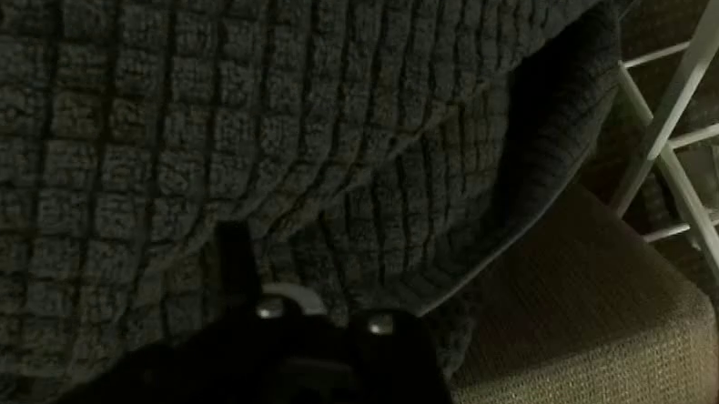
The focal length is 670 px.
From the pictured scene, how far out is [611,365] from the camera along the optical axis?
0.47 metres

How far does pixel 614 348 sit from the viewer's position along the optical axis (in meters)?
0.47

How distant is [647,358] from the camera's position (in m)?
0.47

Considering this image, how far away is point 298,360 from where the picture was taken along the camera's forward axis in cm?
10.9
